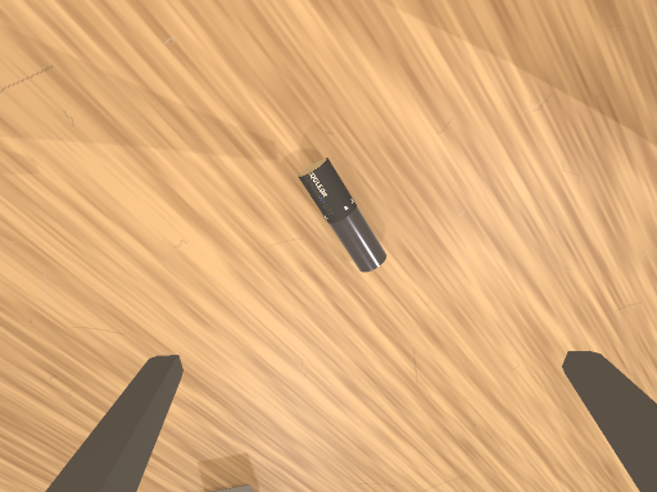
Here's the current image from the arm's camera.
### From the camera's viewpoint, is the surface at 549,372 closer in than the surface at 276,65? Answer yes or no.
no

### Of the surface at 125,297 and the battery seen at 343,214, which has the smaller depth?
the battery seen at 343,214

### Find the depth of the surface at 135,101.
17.6 centimetres

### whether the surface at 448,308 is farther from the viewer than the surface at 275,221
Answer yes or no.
yes

